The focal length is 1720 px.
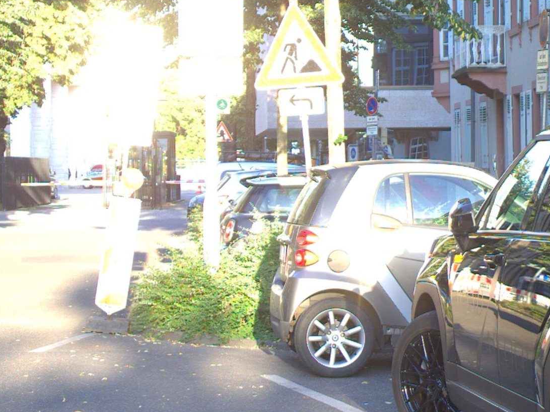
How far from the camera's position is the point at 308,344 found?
12398 mm

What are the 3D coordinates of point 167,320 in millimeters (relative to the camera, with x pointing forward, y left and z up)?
(15780, 976, -1037)

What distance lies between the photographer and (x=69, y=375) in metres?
12.3

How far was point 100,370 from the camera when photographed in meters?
12.8

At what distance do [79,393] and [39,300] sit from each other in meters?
8.83

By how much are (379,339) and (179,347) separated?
9.76 feet

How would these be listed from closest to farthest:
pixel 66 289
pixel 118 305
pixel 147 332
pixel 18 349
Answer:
pixel 18 349 → pixel 147 332 → pixel 118 305 → pixel 66 289

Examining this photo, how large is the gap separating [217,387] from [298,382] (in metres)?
0.63

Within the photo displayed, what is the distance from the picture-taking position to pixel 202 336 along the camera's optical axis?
49.4 feet

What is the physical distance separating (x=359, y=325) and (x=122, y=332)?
14.8ft

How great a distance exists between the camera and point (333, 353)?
12.2 m

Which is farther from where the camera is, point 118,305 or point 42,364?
point 118,305

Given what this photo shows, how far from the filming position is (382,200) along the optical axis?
12319 mm

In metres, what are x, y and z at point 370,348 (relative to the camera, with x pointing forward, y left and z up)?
(12.12, -0.67, -1.00)

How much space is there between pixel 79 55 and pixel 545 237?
65.9 m

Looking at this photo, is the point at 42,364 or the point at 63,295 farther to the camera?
the point at 63,295

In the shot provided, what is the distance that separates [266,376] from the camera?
12.5 meters

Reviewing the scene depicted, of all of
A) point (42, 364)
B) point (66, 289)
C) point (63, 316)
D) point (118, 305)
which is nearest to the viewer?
point (42, 364)

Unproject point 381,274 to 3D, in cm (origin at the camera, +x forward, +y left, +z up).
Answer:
(1216, -75, -48)

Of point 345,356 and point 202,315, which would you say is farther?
point 202,315

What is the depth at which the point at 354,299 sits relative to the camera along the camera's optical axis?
1243 cm

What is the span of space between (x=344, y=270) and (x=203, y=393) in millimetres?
1418

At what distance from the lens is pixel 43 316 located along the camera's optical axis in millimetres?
18153
